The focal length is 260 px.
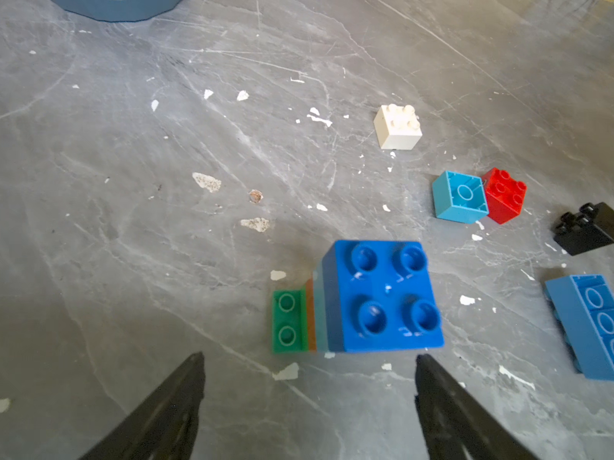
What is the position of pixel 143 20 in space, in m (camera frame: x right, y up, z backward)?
(-0.157, 0.188, -0.240)

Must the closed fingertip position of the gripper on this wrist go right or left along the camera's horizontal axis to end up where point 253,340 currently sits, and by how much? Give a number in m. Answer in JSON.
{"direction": "left", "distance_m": 0.032}

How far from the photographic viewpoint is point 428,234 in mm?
208

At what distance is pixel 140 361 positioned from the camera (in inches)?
5.58

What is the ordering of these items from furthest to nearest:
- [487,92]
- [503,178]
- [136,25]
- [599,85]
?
[599,85] → [487,92] → [136,25] → [503,178]

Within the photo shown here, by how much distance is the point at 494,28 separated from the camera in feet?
1.206

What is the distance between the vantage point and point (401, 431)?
153 mm

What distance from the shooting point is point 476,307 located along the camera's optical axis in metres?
0.191

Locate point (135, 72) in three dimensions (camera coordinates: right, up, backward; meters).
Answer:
(-0.147, 0.126, -0.215)

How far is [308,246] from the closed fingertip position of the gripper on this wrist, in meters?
0.096

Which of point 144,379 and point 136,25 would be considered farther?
point 136,25

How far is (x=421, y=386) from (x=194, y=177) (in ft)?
0.589

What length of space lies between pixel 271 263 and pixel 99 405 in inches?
4.35

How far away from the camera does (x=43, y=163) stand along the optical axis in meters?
0.172

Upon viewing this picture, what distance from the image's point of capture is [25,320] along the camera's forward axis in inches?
5.47

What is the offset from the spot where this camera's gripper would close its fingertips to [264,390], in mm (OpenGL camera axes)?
(-24, -37, -51)

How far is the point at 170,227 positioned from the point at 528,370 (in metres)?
0.262

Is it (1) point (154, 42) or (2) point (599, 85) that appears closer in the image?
(1) point (154, 42)

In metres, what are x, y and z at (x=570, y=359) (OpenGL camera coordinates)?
(0.191, -0.088, -0.189)

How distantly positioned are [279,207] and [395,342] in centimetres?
12.8

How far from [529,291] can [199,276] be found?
24.8cm

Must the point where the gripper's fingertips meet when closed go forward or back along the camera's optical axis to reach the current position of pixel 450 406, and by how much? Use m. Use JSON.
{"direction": "back", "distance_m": 0.023}

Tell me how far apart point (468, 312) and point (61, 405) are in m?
0.247

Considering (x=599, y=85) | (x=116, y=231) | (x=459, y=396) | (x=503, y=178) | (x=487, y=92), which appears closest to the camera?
(x=459, y=396)

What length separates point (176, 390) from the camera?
76 mm

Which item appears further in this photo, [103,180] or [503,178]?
[503,178]

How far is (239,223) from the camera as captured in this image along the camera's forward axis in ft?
0.596
